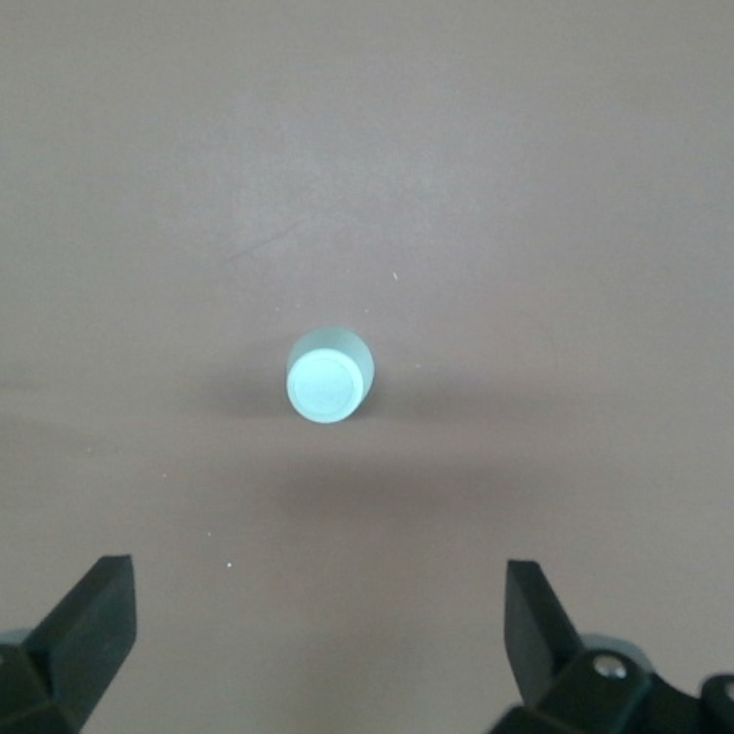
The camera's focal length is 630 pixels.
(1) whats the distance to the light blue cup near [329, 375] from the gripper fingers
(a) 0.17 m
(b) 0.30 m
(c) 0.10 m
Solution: b
